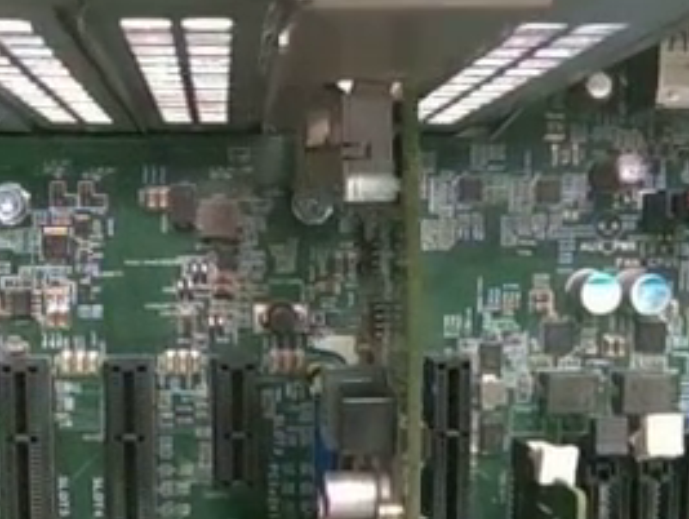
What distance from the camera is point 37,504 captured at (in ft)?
0.626

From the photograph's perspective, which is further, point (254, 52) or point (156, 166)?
point (156, 166)

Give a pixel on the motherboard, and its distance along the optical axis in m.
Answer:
(150, 272), 0.198 m

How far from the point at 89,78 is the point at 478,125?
0.082 metres

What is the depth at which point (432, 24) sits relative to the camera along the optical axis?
0.332 feet

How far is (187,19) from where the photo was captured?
10.4 centimetres

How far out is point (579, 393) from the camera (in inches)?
7.98

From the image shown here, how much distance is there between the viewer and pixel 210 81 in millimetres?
143

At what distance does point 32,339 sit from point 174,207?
0.038 metres

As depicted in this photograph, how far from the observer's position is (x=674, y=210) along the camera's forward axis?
197 millimetres

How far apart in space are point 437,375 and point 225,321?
42mm

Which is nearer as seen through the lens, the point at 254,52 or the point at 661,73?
the point at 254,52

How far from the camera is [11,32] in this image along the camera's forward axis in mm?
107

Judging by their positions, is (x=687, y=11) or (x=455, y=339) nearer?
(x=687, y=11)

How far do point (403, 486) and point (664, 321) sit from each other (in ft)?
0.299

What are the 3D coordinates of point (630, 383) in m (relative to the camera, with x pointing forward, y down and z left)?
(0.205, 0.025, -0.057)

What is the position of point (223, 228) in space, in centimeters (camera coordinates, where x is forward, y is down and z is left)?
(19.8, -0.6, 2.4)

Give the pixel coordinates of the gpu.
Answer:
(344,515)

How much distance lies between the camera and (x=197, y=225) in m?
0.199
